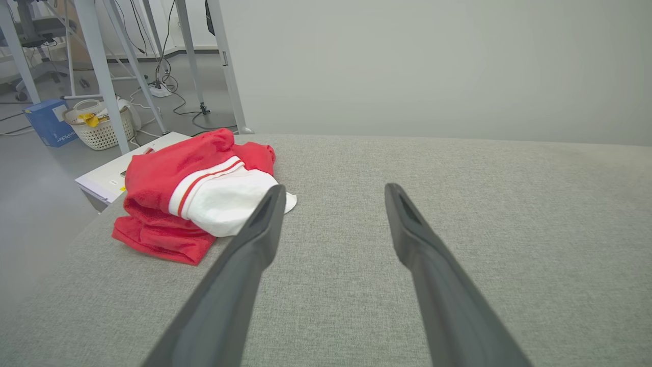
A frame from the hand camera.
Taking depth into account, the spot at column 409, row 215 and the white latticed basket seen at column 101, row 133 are 129.7 centimeters apart.
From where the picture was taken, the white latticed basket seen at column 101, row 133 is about 97.2 centimeters away.
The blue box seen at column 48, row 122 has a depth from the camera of 98.8 centimeters.
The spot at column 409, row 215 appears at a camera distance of 8.8 centimeters.
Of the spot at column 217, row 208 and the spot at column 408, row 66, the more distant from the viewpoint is the spot at column 408, row 66.
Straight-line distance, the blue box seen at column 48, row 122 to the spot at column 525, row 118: 169.7 centimeters.
